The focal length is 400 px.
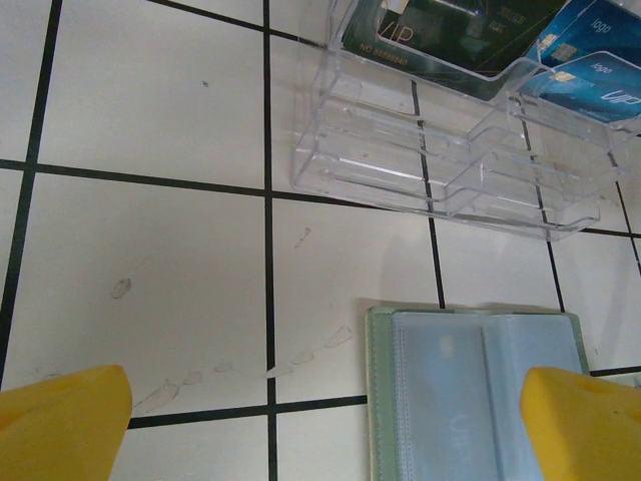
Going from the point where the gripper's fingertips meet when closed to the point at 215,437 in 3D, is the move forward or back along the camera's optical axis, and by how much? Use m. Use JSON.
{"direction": "forward", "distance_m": 0.065}

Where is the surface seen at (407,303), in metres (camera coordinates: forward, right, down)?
(0.213, 0.047, 0.032)

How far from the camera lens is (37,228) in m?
0.153

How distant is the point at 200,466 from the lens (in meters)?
0.154

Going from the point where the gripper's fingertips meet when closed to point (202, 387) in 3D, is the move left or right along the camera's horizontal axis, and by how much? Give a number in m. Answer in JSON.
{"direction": "left", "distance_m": 0.049}

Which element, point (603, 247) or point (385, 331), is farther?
point (603, 247)

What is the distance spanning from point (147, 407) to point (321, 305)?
8.5 cm

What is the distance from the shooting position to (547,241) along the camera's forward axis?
27.1cm

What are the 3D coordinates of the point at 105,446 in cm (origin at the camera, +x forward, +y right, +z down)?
(8.5, -4.6, 4.4)

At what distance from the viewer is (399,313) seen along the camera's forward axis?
0.200 metres

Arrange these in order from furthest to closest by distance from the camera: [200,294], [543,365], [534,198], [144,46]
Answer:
[534,198]
[543,365]
[144,46]
[200,294]

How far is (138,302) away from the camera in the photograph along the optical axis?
6.33 inches

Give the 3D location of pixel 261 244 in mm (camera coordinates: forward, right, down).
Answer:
(189, -27, 1)

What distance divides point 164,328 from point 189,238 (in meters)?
0.040

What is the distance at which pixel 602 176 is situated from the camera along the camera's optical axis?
318 mm

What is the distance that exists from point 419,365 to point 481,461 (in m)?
0.057

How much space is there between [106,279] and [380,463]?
143 mm

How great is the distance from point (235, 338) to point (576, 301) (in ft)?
0.758

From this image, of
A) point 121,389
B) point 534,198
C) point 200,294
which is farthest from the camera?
point 534,198

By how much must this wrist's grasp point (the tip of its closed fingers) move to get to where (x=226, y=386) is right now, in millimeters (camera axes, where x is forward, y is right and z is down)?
(72, -40, 26)

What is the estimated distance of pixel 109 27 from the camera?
18.7 centimetres

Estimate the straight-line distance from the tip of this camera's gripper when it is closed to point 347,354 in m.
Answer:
0.100

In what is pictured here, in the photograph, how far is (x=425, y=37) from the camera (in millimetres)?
179

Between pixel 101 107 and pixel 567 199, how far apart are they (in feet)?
1.002

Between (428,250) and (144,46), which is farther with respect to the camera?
(428,250)

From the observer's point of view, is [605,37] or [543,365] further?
[543,365]

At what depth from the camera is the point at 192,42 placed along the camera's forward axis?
202mm
